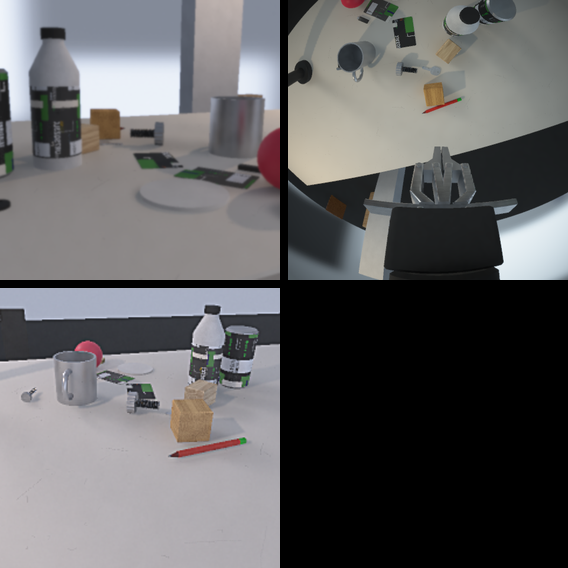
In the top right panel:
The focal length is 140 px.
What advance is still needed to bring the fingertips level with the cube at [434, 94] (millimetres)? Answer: 246 mm
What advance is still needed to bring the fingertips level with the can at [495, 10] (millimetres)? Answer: 173 mm
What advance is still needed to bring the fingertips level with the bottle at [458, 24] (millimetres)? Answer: 156 mm
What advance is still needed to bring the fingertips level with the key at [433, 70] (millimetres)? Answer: 293 mm
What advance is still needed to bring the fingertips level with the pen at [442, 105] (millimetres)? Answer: 288 mm
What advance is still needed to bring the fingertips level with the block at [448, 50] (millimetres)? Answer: 257 mm
